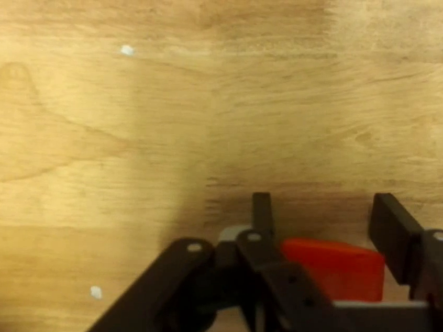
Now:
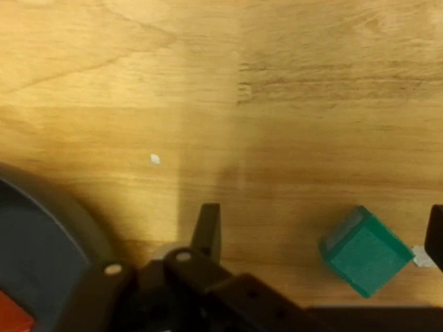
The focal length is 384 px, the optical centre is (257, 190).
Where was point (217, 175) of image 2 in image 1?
hidden
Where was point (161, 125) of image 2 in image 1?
[105, 250]
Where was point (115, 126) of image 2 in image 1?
[46, 251]
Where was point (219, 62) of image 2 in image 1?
[182, 175]
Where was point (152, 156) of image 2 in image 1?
[92, 288]
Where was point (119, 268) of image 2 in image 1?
on the gripper
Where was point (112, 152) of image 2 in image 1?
[39, 282]
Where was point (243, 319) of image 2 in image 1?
on the gripper
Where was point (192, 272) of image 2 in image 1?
on the gripper
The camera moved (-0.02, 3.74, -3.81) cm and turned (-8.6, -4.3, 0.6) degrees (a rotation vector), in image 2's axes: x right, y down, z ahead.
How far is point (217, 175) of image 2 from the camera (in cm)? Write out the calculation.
In image 1: hidden, so can't triangulate
Depth: about 21.8 cm
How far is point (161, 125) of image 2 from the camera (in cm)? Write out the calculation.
In image 1: (105, 250)
Lens distortion: small
Without the rotation = (105, 250) rotated by (8.6, 4.3, -0.6) degrees = (139, 192)
Parallax in y = 192 - 125 = 67 px
Pixels from centre = 192 - 190 = 2 px
Depth = (focal length * move down - pixels from centre * move ahead) / parallax = (384 * 3.74 - 2 * (-3.81)) / 67 = (1436.16 - (-7.62)) / 67 = 1443.78 / 67 = 21.5 cm
